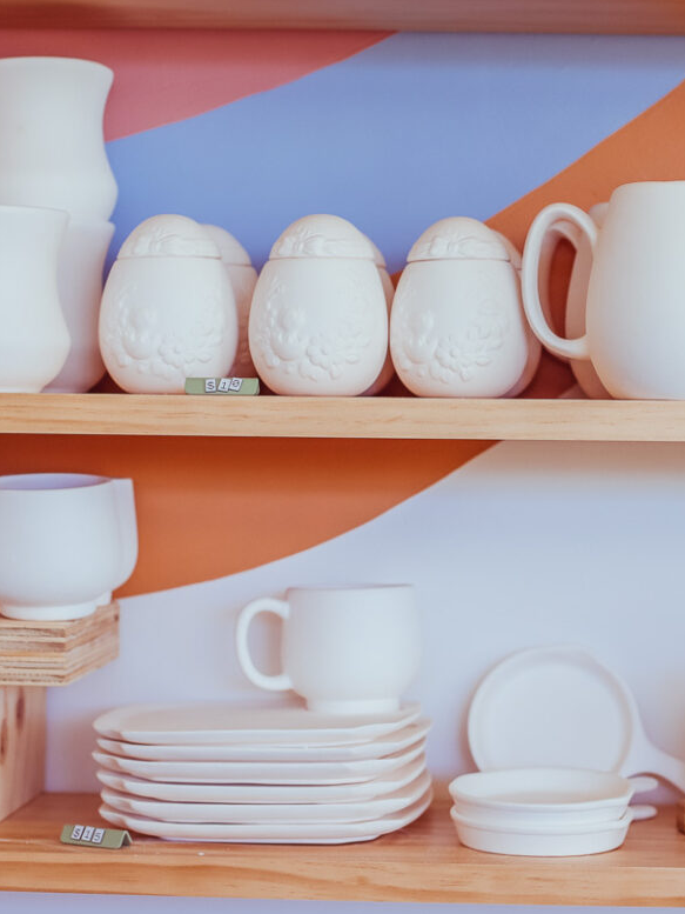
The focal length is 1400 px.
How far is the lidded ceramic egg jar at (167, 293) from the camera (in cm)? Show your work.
Opposite edges: (167, 215), (167, 393)
Actual size ≈ 14.1 cm
Apparent size = 393 - 215 = 178 px
Depth = focal length * actual size / apparent size = 1400 * 14.1 / 178 = 110.9 cm
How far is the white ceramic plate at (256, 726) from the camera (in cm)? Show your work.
Opposite edges: (93, 726), (411, 724)
Actual size ≈ 26.6 cm
Apparent size = sqrt((411 - 93)^2 + (726 - 724)^2) = 318 px
Depth = focal length * actual size / apparent size = 1400 * 26.6 / 318 = 117.1 cm
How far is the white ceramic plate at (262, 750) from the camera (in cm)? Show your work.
Opposite edges: (104, 750), (428, 729)
Actual size ≈ 26.2 cm
Apparent size = sqrt((428 - 104)^2 + (750 - 729)^2) = 325 px
Depth = focal length * actual size / apparent size = 1400 * 26.2 / 325 = 112.9 cm
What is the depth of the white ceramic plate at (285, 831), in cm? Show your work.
Opposite edges: (100, 816), (431, 801)
Actual size ≈ 26.7 cm
Apparent size = sqrt((431 - 100)^2 + (816 - 801)^2) = 331 px
Depth = focal length * actual size / apparent size = 1400 * 26.7 / 331 = 112.9 cm
